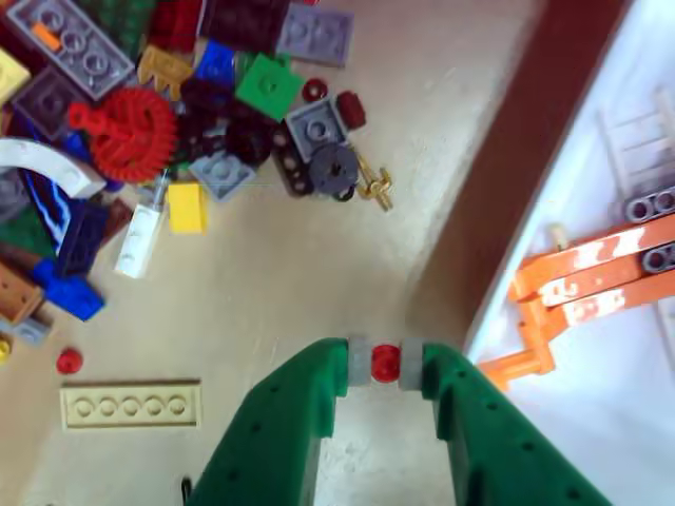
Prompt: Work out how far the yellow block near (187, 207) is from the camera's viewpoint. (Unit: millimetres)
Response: 136 millimetres

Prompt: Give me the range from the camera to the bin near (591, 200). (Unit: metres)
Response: 0.133 metres

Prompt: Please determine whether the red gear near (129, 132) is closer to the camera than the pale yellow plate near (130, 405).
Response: yep

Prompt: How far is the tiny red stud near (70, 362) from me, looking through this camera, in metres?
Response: 0.151 metres

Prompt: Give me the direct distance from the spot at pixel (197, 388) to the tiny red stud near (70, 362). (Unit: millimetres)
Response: 54 millimetres

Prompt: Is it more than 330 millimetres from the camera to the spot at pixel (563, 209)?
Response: nope

